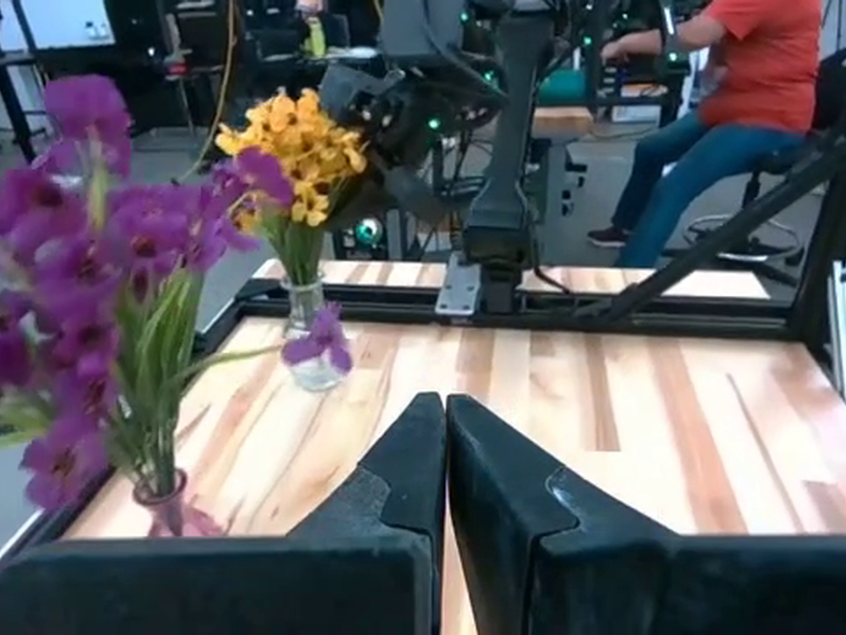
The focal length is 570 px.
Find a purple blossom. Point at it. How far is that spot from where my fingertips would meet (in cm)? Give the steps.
Where the fingertips would meet: pixel (442, 422), depth ≈ 11.0 cm
Purple blossom: pixel (64, 455), depth ≈ 22.7 cm
Ahead = object depth − fingertip depth = 22.7 − 11.0 = 11.7 cm
Right of the fingertips ≈ -14.1 cm
Down from the fingertips ≈ 3.4 cm
Straight-line distance = √(ahead² + right² + down²) = √(11.7² + (-14.1)² + 3.4²) = 18.6 cm
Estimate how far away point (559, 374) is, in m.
0.658
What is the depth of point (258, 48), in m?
4.061
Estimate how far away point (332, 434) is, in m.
0.599
